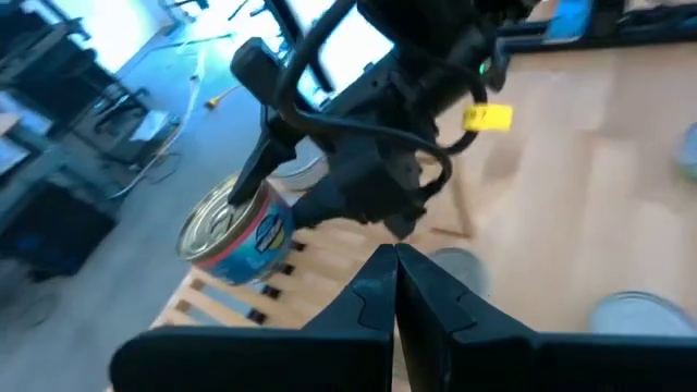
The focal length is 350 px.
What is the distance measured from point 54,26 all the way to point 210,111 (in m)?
1.066

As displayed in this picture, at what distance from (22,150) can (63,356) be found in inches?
53.52

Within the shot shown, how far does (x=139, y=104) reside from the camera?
10.350ft

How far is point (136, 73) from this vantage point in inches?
158.39

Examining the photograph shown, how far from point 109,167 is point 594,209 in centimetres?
327.2

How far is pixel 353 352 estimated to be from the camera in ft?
0.110

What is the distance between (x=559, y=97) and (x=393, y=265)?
60.9 centimetres

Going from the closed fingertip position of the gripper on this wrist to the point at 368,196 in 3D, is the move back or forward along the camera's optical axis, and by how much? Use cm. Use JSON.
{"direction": "forward", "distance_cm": 9.0}

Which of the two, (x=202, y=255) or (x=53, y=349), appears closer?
(x=202, y=255)

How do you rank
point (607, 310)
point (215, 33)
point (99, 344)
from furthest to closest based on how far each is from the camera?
point (215, 33) > point (99, 344) > point (607, 310)

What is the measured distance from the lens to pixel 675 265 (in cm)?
37.5

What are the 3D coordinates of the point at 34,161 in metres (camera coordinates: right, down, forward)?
(-1.949, -0.232, 2.148)

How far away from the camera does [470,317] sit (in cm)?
6.2

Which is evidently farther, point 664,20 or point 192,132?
point 192,132

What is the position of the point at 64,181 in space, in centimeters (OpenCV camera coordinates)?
(-200.5, -12.6, 243.6)

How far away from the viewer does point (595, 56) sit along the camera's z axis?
0.587m

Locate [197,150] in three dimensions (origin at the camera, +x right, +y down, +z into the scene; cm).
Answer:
(-111.2, -35.1, 253.8)

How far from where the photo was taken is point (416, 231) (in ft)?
1.719

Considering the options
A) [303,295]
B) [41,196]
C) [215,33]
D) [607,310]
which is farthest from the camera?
[215,33]

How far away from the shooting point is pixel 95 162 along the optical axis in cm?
274.7

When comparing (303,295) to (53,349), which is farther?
(53,349)

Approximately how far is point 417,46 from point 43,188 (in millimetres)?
2634

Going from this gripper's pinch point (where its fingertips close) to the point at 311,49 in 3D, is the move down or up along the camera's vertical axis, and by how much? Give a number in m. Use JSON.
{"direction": "up", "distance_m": 0.087}

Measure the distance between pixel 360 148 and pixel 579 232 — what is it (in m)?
0.372

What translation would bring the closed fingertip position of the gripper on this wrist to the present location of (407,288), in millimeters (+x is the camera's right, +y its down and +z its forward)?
(2, 0, -35)

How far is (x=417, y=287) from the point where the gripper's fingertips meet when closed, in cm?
3.5

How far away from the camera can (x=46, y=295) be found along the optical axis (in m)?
2.189
